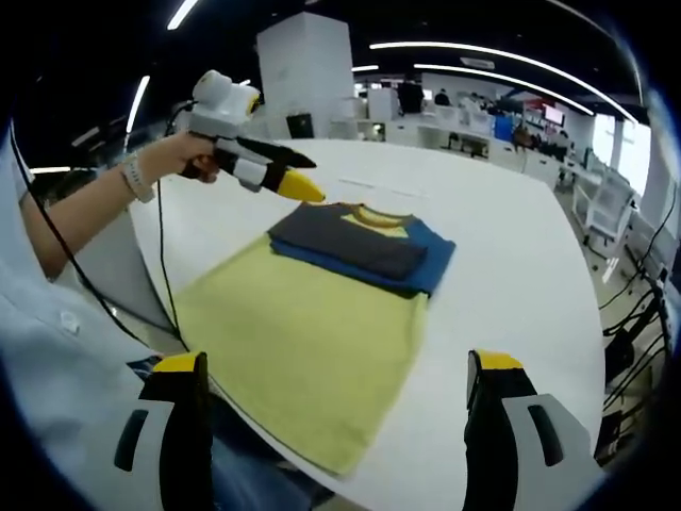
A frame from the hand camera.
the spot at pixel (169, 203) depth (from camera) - 75.0 centimeters.
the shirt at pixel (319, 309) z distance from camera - 29.6 centimeters.
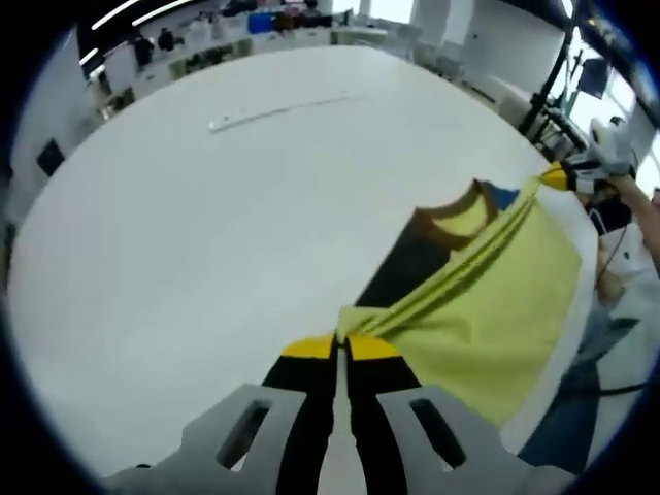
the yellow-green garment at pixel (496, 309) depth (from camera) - 15.5 centimeters.
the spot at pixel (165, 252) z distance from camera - 16.4 centimeters.
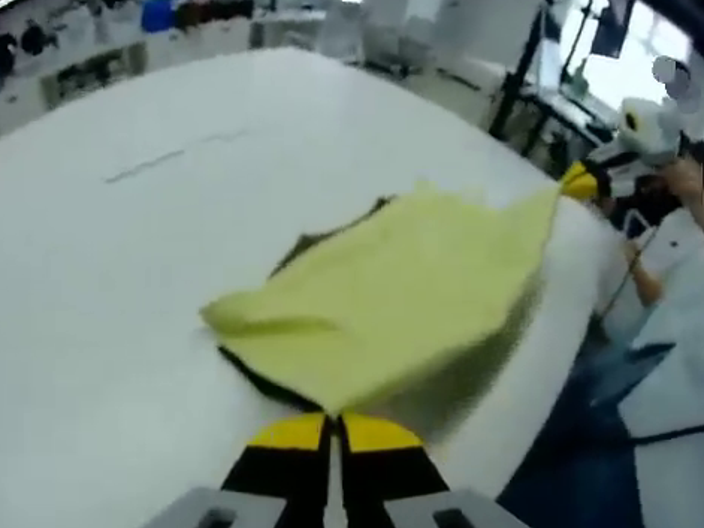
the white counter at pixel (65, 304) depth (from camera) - 21.8 centimeters.
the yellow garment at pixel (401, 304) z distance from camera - 28.3 centimeters.
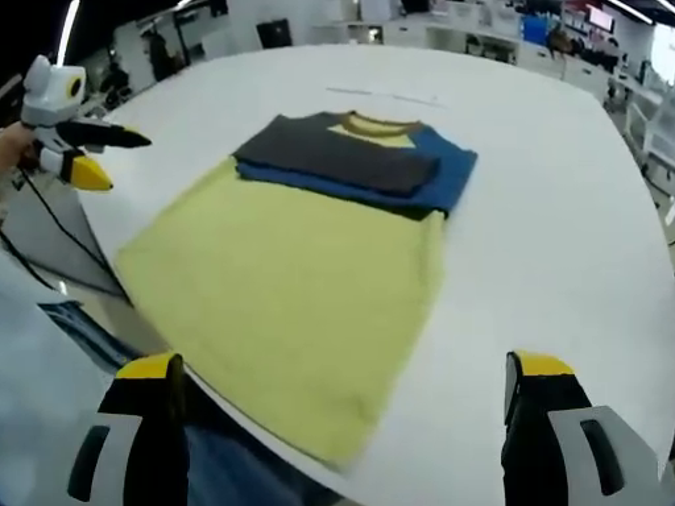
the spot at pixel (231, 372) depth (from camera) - 19.9 centimeters.
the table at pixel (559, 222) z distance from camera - 24.8 centimeters.
